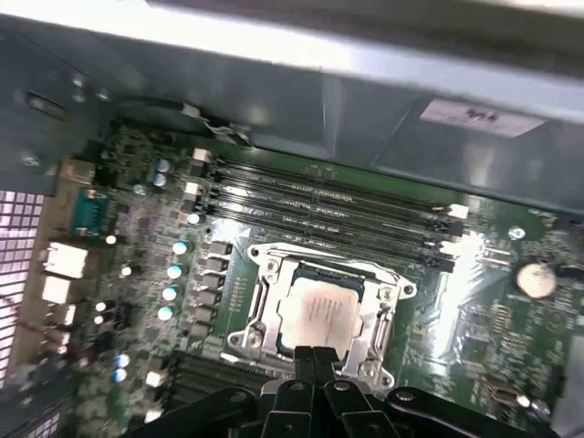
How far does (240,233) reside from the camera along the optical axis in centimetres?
22.8

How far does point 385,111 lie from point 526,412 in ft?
0.668

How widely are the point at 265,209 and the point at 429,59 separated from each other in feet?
0.534

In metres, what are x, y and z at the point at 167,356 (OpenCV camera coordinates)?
(-0.076, 0.081, 0.221)

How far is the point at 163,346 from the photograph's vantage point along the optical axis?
23.2 cm

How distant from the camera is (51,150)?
0.173 m

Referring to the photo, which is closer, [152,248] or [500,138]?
[500,138]

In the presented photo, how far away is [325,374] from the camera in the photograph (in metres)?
0.128

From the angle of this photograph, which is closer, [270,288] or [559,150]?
[559,150]

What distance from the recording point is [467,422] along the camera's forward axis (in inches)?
3.75

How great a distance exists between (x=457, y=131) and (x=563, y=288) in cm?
15.1

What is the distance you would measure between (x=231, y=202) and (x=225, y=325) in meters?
0.078

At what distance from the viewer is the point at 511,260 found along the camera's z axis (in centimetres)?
21.1

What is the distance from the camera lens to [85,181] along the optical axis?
0.695 feet

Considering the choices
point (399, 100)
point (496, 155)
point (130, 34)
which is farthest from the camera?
point (496, 155)

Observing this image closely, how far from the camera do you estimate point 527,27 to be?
67 mm

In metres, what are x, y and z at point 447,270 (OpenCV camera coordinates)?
(0.087, 0.026, 0.200)

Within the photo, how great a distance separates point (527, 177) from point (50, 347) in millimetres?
281

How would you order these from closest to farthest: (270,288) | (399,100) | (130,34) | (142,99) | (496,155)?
(130,34) → (399,100) → (496,155) → (142,99) → (270,288)

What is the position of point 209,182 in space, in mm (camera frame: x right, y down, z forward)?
(-49, -25, 217)

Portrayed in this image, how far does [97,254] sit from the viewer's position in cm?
21.9

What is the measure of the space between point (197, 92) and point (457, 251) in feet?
0.511

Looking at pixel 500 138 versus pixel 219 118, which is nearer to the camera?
pixel 500 138
